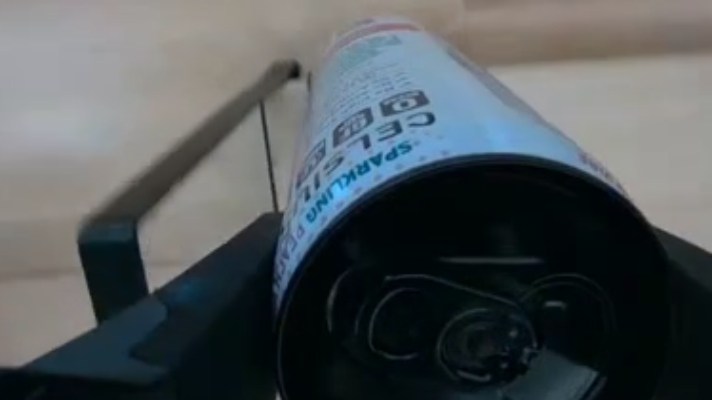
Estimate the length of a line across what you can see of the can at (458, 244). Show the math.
Real span ~ 5.3 cm
Endpoints: (278, 244), (659, 244)
Apparent span = 659 - 278 = 381 px
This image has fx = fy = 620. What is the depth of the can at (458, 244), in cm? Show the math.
Depth = focal length * real span / apparent span = 620 * 5.3 / 381 = 8.6 cm
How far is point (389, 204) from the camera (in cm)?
8.3
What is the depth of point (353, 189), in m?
0.082
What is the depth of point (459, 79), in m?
0.116
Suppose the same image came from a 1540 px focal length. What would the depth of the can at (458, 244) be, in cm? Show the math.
Depth = focal length * real span / apparent span = 1540 * 5.3 / 381 = 21.4 cm
